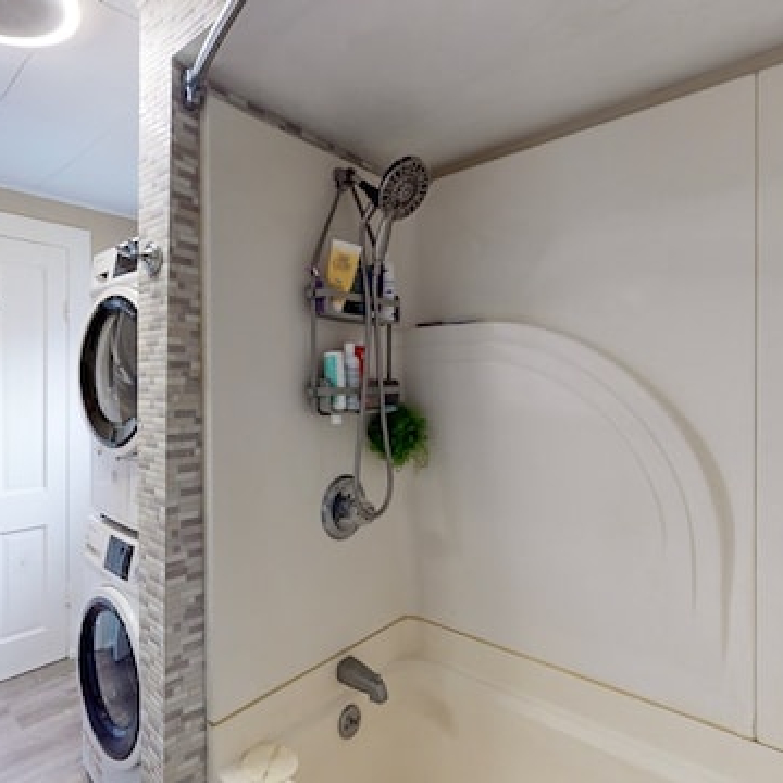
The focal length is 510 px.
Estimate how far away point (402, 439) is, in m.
1.609
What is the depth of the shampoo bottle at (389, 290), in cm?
151.2
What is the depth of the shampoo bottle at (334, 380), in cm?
136.0
